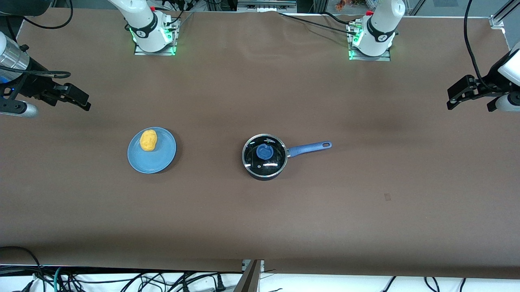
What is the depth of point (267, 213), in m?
1.02
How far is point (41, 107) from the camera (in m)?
1.17
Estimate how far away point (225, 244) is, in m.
0.98
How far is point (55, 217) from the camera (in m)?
1.02
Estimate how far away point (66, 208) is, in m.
1.03
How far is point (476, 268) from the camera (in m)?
0.96
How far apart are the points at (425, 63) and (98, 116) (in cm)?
149.9
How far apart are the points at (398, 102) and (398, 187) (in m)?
0.38
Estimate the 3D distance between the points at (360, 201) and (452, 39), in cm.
95.2
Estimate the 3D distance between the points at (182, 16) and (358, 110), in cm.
96.4
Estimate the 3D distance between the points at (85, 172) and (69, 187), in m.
0.08
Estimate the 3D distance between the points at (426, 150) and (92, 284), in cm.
138.7
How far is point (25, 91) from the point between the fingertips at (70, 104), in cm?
14.1
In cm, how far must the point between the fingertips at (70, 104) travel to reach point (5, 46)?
23.1
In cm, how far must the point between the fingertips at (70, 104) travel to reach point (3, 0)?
30.1
